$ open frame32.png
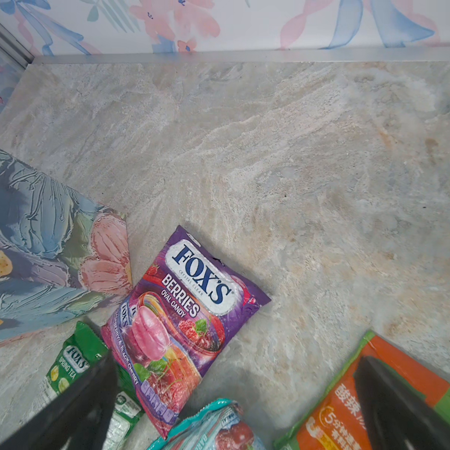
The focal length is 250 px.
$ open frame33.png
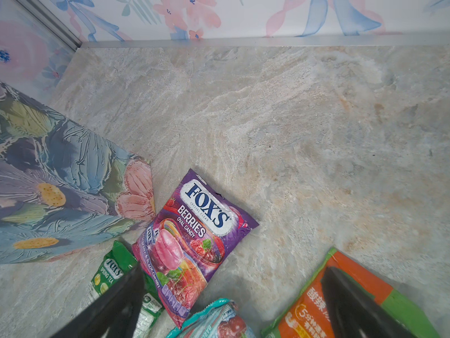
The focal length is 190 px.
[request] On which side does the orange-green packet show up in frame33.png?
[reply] right
